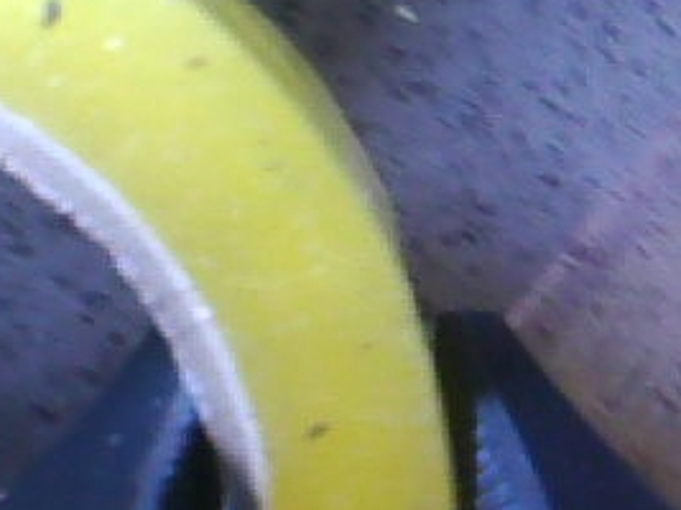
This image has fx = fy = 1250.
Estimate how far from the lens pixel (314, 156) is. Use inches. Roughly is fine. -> Roughly 4 in
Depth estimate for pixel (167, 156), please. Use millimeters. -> Roughly 89 mm
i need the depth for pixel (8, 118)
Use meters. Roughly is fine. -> Roughly 0.09 m
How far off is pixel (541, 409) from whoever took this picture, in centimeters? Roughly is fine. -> Roughly 10 cm
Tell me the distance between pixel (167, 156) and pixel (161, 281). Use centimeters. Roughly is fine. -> Roughly 1 cm
